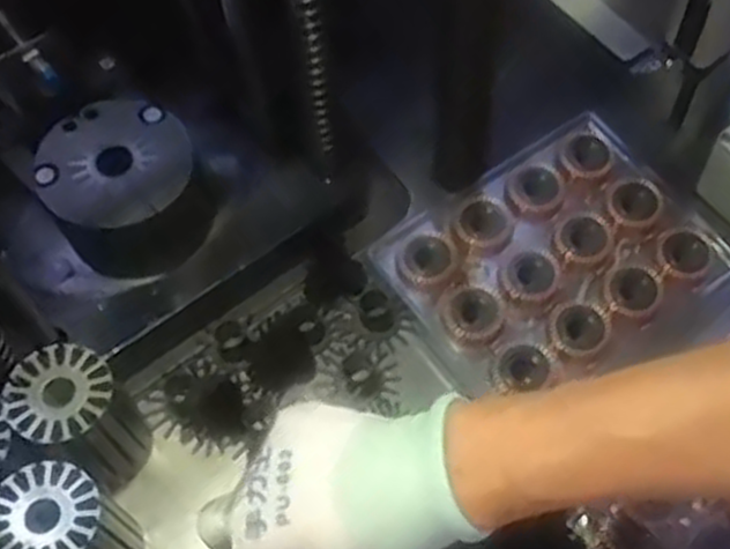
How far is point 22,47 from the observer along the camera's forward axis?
543 mm

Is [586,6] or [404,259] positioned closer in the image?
[404,259]

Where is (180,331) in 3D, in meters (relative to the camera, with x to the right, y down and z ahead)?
(-0.111, 0.035, 0.565)

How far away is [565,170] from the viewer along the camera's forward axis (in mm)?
584

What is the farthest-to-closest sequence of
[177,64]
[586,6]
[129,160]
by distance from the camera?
[586,6]
[177,64]
[129,160]

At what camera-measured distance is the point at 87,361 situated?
0.479 metres

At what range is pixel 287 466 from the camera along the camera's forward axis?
0.401 m

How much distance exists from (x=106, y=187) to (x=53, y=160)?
0.035 metres

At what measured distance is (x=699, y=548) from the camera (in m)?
0.474

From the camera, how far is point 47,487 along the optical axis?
44.6cm

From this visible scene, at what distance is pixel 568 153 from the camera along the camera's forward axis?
0.586 m

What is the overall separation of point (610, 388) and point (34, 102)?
37.9cm

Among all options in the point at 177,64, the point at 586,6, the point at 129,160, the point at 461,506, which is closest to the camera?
the point at 461,506

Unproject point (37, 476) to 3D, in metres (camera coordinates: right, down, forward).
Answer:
(-0.156, 0.097, 0.449)

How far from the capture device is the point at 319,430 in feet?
1.358

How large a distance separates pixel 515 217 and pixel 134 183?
9.00 inches

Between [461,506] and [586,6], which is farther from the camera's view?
[586,6]

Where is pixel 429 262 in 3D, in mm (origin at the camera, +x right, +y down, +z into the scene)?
(39, -7, 556)

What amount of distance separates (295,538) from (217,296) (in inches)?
8.52

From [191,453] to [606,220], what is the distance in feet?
0.937

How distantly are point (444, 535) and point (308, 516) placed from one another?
0.058 meters

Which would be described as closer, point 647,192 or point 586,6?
point 647,192

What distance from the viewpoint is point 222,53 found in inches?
21.54
